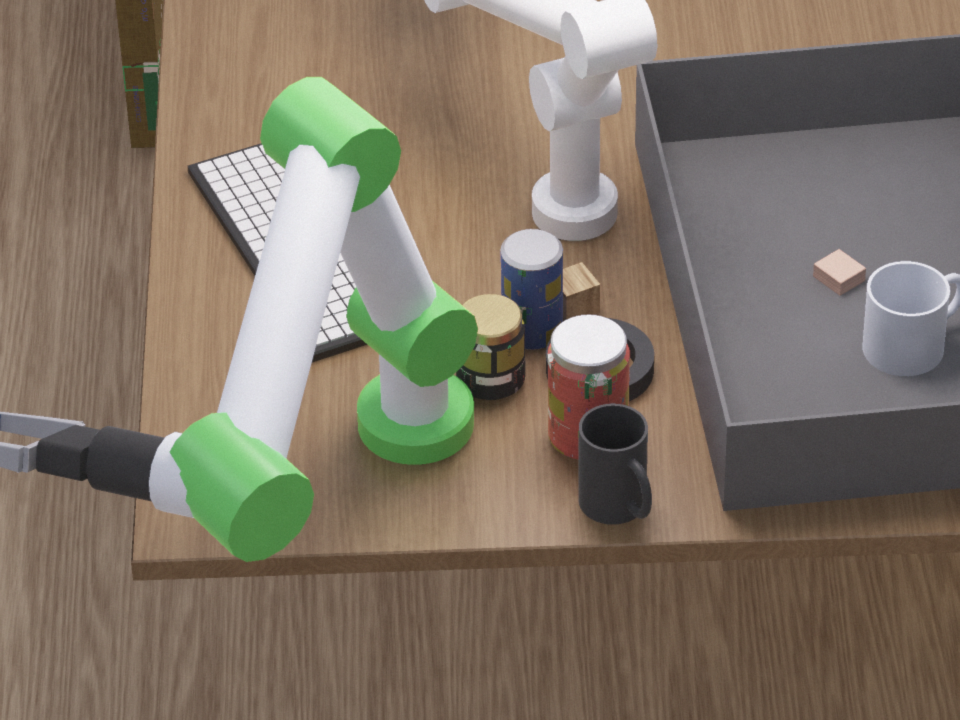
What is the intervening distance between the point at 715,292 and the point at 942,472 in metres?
0.377

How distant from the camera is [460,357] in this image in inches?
140.32

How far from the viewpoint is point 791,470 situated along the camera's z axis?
139.29 inches

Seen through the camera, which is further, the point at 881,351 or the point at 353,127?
the point at 881,351

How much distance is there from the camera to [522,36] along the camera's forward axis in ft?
13.644

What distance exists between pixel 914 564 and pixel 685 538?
3.002 ft

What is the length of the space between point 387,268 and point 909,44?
816 mm

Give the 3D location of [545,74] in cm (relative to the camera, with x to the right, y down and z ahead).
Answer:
(7.1, -30.8, 375.5)

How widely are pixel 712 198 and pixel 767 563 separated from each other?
0.646 metres

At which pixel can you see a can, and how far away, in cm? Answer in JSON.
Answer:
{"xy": [534, 282], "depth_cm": 367.9}

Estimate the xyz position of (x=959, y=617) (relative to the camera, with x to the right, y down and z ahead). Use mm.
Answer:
(595, 320, 4316)

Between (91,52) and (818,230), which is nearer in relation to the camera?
(818,230)

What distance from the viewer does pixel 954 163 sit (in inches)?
156.15

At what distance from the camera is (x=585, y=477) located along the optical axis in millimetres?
3529

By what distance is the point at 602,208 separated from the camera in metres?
3.868

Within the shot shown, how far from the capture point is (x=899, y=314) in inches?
143.68

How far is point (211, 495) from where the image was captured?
3041 millimetres
